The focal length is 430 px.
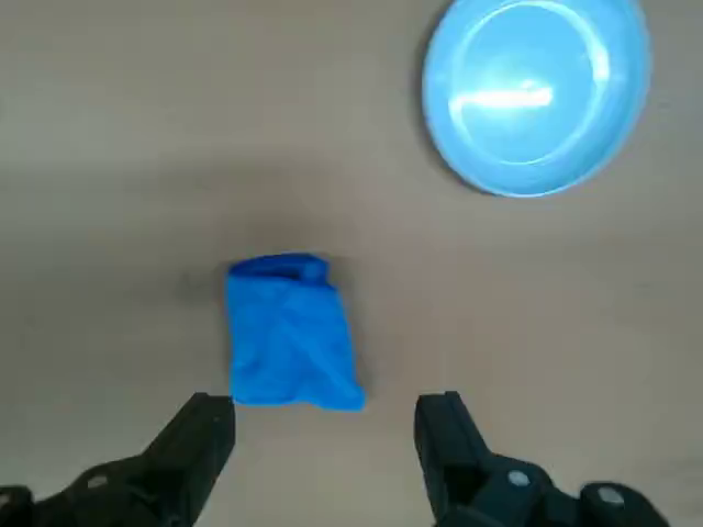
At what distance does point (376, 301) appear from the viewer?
1.467ft

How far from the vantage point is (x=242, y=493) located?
0.51 metres

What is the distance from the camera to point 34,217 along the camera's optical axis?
40.4 centimetres

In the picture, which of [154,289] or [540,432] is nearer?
[154,289]

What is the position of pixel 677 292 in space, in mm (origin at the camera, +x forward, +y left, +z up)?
(464, -356, -27)

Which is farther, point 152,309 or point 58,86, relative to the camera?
point 152,309

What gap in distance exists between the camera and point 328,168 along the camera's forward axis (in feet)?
1.33

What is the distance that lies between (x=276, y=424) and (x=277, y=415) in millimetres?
12

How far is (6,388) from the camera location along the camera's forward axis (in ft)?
1.49

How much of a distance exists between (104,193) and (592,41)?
473 millimetres

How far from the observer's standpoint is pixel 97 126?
0.38 metres

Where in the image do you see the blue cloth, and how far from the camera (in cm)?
(290,333), 41.5 cm

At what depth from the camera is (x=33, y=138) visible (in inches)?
15.13

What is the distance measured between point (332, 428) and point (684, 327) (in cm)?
41.7

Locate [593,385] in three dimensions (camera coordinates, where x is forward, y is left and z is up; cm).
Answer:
(49.2, -27.9, -13.8)

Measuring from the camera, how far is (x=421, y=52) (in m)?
0.38

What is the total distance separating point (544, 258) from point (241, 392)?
0.34m

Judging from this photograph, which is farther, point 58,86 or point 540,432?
point 540,432
